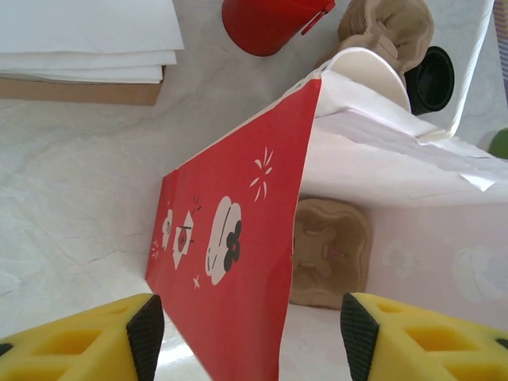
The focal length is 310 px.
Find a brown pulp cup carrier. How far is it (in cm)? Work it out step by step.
Position in the image: (332, 232)
Opposite edges: (324, 307), (337, 202)
Apparent size = √((337 − 324)² + (307 − 202)²) = 106 px
Actual size ≈ 11.5 cm
Depth = focal length × actual size ÷ apparent size = 310 × 11.5 ÷ 106 = 33.6 cm
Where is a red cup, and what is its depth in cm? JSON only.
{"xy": [259, 25], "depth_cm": 33.8}
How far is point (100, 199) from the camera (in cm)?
30.6
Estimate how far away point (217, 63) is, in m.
0.368
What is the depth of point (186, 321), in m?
0.162
